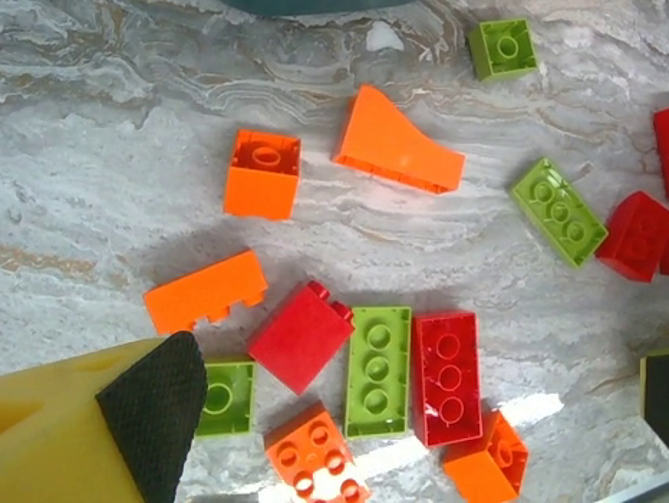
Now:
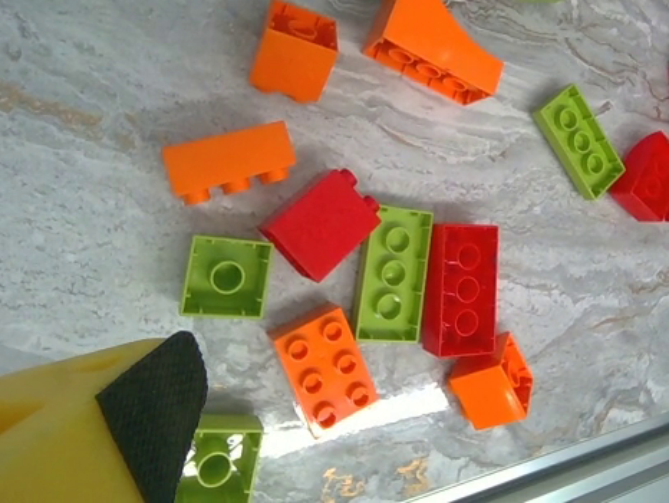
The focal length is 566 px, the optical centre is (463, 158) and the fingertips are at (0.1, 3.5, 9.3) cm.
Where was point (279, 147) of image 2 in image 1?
[250, 276]
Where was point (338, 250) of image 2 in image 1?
[316, 361]
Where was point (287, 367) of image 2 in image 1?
[280, 473]
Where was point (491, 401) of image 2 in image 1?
[482, 483]
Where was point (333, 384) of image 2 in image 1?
[324, 484]
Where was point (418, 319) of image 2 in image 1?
[405, 410]
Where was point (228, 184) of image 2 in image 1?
[209, 316]
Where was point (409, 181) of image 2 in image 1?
[389, 275]
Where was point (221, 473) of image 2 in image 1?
out of view
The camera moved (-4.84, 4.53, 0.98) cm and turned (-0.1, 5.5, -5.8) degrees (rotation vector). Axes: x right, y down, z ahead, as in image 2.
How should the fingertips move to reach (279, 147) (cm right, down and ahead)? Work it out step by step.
Match in image 1: (250, 276)
Lens distortion: small
Without the rotation = (250, 276) rotated by (0.1, -5.5, 5.8) degrees = (174, 254)
Disparity in y = 254 - 147 = 107 px
Pixels from centre = 254 - 158 = 96 px
Depth = (focal length * move down - pixels from centre * move ahead) / disparity = (566 * 4.53 - 96 * 0.98) / 107 = (2563.98 - 94.08) / 107 = 2469.9 / 107 = 23.1 cm
Right of the camera = (x - centre x) * depth / focal length = (279 - 463) * 23.1 / 566 = -7.5 cm
Down from the camera = (y - centre y) * depth / focal length = (147 - 158) * 23.1 / 566 = -0.4 cm
From the fingertips = (right, down, depth) - fingertips = (-7.5, -0.4, 23.1) - (0.1, 3.5, 9.3) = (-7.6, -3.9, 13.8) cm
Would closing now pinch that exact spot? no
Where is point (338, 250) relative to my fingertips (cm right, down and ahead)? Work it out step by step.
Match in image 1: (316, 361)
Lens distortion: small
Without the rotation = (316, 361) rotated by (0.1, -5.5, 5.8) degrees = (236, 347)
Disparity in x = 236 - 338 = -102 px
Pixels from centre = 236 - 463 = -227 px
Depth = (focal length * move right - pixels from centre * move ahead) / disparity = (566 * (-4.84) - (-227) * 0.98) / (-102) = (-2739.44 - (-222.46)) / (-102) = -2516.98 / (-102) = 24.7 cm
Right of the camera = (x - centre x) * depth / focal length = (338 - 463) * 24.7 / 566 = -5.5 cm
Down from the camera = (y - centre y) * depth / focal length = (250 - 158) * 24.7 / 566 = 4.0 cm
From the fingertips = (right, down, depth) - fingertips = (-5.5, 4.0, 24.7) - (0.1, 3.5, 9.3) = (-5.6, 0.5, 15.4) cm
Would closing now pinch that exact spot? no
